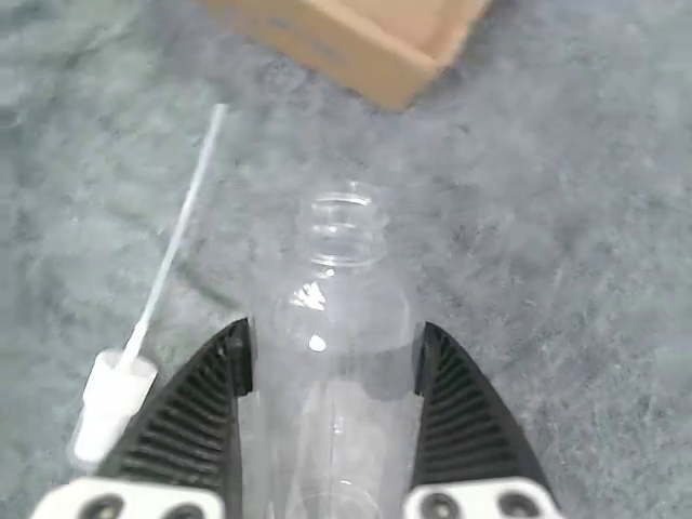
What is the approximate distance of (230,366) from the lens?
0.117 metres

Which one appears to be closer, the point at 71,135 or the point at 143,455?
the point at 143,455

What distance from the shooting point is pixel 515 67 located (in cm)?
22.5

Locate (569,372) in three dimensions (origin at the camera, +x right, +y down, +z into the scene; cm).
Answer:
(10.6, 5.4, 22.9)

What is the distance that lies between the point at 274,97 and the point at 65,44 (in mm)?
86

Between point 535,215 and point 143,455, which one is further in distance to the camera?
point 535,215

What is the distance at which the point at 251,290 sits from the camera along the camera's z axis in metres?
0.210

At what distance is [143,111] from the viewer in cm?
20.4

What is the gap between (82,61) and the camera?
200mm

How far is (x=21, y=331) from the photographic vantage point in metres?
0.199

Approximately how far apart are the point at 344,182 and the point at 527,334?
0.109 meters

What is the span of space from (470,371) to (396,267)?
0.361ft

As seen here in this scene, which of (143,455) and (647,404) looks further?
(647,404)

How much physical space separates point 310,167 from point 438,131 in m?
0.060

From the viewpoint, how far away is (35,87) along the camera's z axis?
19.8 centimetres

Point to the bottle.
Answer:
[346,291]

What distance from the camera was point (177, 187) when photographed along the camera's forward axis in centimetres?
20.6

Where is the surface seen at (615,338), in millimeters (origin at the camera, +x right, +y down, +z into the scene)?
(129, 39, 232)
